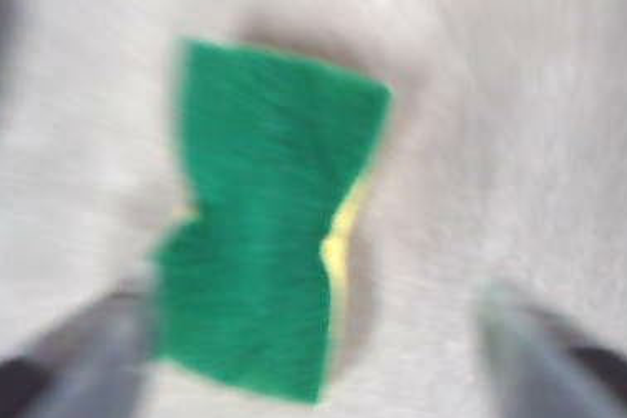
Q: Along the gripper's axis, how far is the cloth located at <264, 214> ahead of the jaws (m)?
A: Approx. 0.082 m.
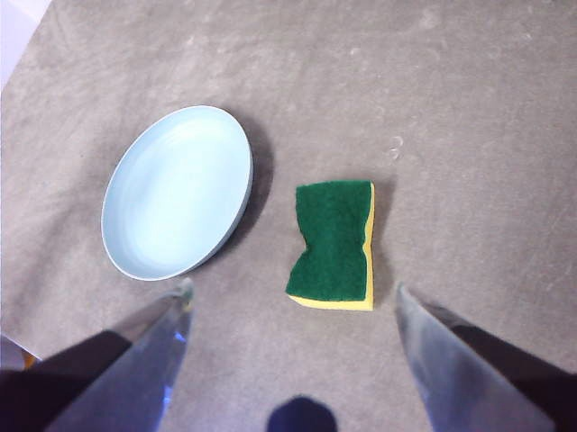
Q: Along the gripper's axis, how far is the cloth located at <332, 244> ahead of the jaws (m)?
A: Approx. 0.172 m.
